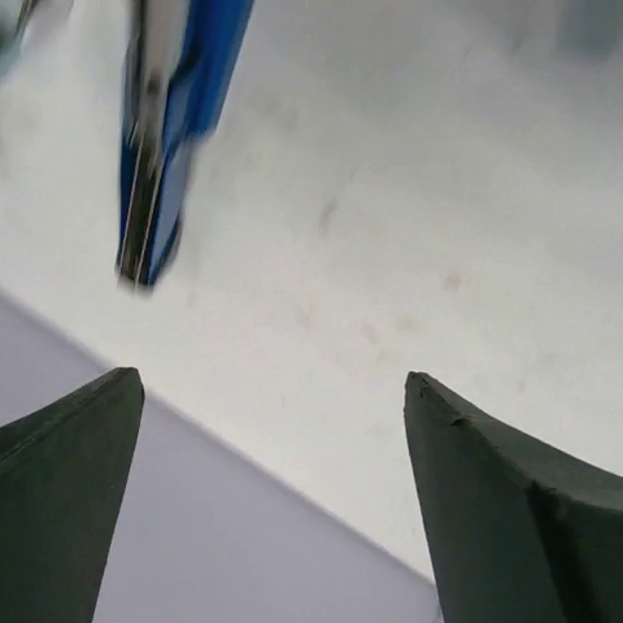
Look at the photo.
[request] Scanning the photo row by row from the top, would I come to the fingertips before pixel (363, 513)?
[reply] yes
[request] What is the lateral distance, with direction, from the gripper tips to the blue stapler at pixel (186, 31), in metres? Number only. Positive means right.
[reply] -0.029
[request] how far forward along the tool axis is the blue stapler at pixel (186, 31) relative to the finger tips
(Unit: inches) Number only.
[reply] 4.0
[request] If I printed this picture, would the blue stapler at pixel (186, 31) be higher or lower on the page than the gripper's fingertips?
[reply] higher
